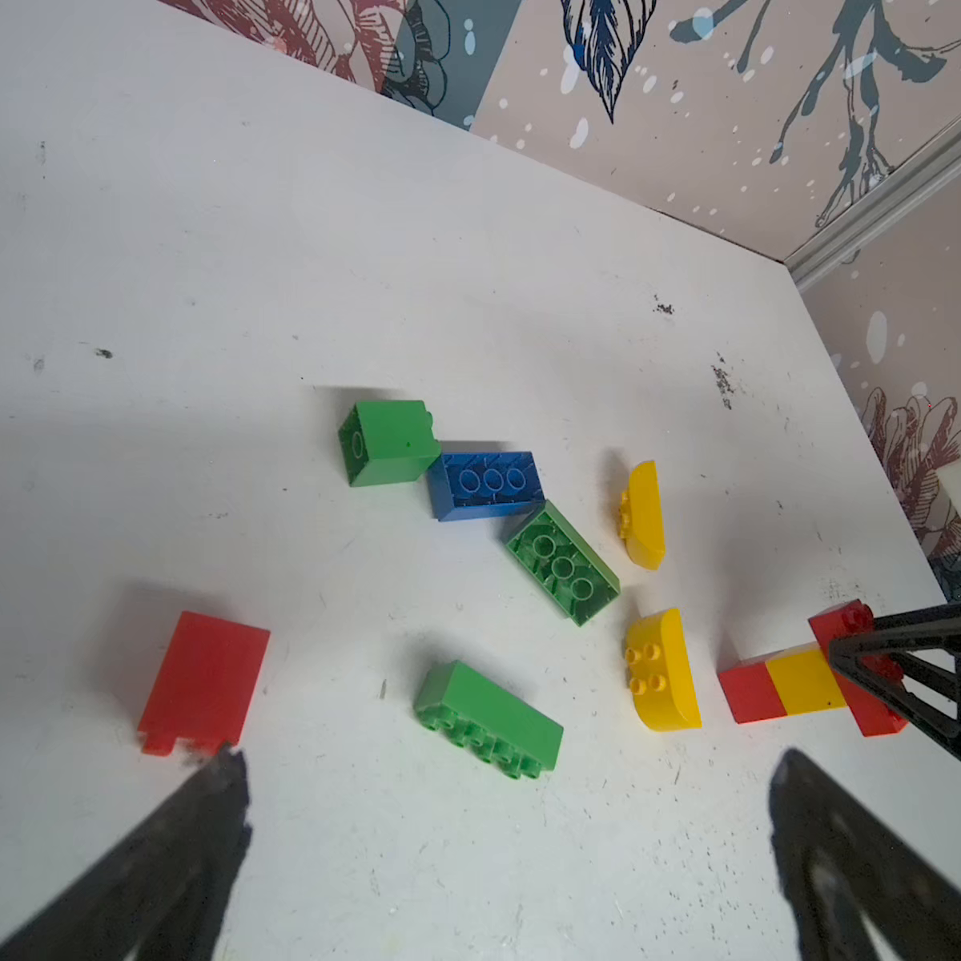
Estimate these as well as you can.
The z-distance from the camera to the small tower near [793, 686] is 33.5 centimetres.
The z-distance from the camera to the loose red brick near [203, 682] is 18.9 centimetres.
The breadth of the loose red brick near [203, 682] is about 3.2 centimetres.
